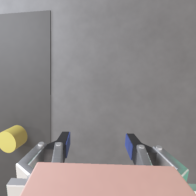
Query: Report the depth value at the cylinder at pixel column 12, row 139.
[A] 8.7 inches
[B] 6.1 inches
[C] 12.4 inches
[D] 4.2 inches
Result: [C] 12.4 inches
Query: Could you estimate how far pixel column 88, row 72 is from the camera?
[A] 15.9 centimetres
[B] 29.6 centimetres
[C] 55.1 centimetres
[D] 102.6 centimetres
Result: [B] 29.6 centimetres
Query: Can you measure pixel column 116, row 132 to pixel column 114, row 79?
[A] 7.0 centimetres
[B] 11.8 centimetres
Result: [B] 11.8 centimetres
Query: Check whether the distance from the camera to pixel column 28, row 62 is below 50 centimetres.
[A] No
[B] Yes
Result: [B] Yes
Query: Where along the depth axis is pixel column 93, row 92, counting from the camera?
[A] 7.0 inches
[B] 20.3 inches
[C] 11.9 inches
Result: [C] 11.9 inches
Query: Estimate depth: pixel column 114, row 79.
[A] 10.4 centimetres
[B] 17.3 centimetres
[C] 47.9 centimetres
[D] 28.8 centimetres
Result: [D] 28.8 centimetres
